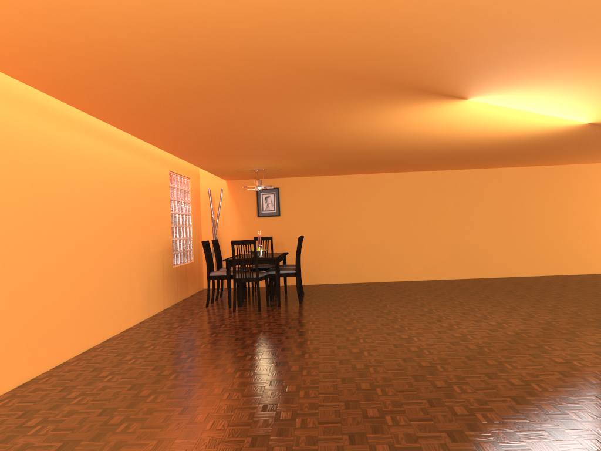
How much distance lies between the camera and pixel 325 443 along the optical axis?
86.2 inches

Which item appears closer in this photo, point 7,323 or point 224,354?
point 7,323

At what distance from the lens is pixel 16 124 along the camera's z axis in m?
3.34

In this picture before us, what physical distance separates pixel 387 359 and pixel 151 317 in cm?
307

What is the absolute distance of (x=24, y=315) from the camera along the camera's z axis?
3.33 meters

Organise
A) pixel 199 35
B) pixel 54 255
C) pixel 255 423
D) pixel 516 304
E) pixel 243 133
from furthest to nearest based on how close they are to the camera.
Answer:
1. pixel 516 304
2. pixel 243 133
3. pixel 54 255
4. pixel 255 423
5. pixel 199 35

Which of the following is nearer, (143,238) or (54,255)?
(54,255)

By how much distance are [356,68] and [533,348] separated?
7.67 feet

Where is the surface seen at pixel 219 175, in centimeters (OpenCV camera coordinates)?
(-117, -72, 749)

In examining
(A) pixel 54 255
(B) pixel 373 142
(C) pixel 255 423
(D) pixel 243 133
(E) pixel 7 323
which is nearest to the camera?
(C) pixel 255 423

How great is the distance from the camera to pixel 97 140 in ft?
14.9

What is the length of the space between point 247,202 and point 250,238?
0.57m

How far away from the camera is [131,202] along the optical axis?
5305mm

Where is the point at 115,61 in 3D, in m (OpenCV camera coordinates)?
(-0.85, -0.76, 2.41)

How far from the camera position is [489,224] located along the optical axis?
8.15 m

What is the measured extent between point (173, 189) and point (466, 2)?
18.0 ft

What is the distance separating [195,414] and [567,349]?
8.34ft

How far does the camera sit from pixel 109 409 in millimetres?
2727

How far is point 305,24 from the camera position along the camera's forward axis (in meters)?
2.06

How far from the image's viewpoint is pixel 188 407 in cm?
270

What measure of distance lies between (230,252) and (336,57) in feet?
20.0

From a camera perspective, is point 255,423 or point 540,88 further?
point 540,88

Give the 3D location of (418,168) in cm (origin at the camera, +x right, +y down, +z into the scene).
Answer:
(175, -84, 768)
